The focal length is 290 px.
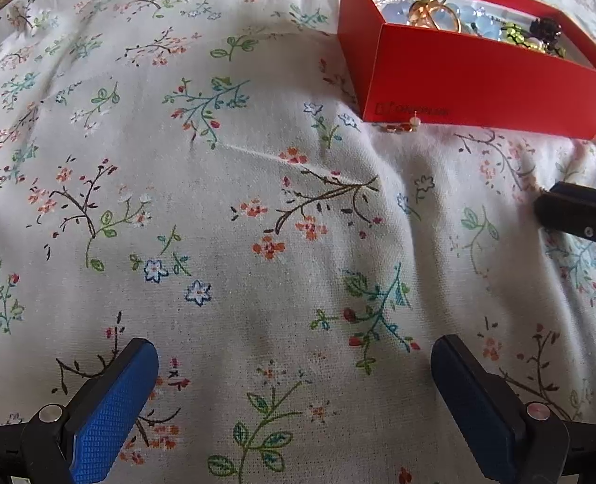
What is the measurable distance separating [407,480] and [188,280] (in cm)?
10.7

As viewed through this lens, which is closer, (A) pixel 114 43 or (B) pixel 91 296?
(B) pixel 91 296

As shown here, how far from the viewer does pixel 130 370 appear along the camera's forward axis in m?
0.089

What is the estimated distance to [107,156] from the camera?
0.495ft

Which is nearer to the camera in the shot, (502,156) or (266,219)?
(266,219)

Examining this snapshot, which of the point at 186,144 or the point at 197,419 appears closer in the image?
the point at 197,419

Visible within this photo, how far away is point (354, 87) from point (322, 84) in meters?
0.018

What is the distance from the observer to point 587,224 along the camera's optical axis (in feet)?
0.383

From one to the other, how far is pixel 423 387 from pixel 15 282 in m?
0.183

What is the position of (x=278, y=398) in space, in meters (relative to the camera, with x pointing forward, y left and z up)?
(0.106, 0.006, -0.052)

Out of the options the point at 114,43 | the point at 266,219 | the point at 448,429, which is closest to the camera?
the point at 448,429

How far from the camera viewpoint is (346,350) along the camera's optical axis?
115mm

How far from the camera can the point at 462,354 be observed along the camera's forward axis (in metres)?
0.089

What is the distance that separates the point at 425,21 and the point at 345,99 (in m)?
0.063

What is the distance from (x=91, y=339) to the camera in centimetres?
11.2

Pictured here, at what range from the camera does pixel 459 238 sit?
0.139 m

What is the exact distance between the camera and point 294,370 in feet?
0.364

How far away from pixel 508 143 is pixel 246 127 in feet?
0.468

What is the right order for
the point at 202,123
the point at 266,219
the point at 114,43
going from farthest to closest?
the point at 114,43
the point at 202,123
the point at 266,219

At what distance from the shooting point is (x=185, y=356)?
113mm

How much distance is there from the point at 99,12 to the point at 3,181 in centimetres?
19.8

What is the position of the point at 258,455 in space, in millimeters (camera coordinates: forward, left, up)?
(95, 13, -68)

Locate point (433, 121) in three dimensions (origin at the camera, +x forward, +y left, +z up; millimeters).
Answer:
(166, -73, 64)
